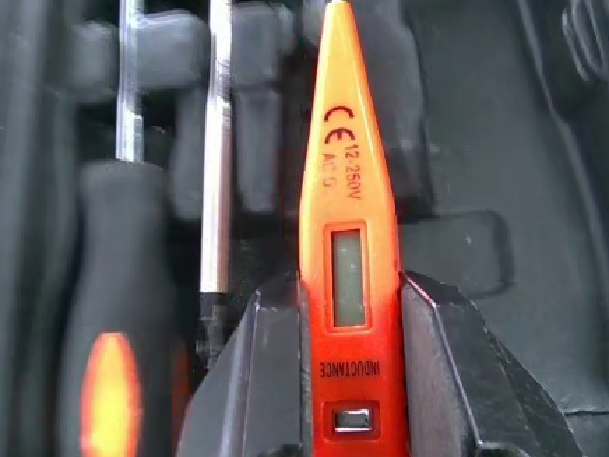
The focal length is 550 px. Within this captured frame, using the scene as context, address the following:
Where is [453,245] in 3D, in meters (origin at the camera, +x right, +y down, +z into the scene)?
(0.032, 0.004, 0.120)

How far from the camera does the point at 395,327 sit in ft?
0.29

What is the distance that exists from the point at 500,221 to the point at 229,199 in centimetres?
5.9

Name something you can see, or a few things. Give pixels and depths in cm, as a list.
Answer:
- screwdriver handle (112, 415): 10.0 cm
- slim orange tester screwdriver (349, 178): 9.7 cm

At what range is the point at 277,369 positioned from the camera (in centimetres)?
6.7

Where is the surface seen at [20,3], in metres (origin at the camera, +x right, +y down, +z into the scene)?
(-0.068, -0.054, 0.135)

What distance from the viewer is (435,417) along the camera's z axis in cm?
6.9

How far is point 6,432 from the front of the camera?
0.10 m

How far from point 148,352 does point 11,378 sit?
28 mm

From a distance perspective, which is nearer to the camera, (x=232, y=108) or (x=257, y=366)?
(x=257, y=366)

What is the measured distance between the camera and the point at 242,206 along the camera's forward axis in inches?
4.73

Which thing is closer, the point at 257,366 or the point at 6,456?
the point at 257,366

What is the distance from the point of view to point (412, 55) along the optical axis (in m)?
0.12

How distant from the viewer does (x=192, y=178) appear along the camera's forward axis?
12.2 cm

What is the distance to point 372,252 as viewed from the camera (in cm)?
9.2

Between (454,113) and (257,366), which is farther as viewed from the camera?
(454,113)

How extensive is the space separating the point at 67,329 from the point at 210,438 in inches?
2.57

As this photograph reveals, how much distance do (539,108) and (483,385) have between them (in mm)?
84
